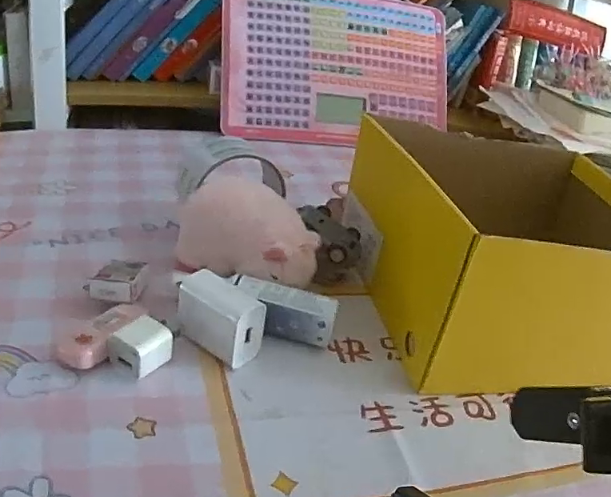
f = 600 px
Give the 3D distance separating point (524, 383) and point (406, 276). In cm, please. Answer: 11.3 centimetres
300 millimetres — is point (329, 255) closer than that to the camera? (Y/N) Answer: N
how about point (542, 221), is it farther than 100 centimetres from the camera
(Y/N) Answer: N
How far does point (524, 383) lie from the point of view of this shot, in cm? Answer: 39.6 centimetres
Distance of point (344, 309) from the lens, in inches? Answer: 17.7 inches
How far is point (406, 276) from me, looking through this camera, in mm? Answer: 406 millimetres
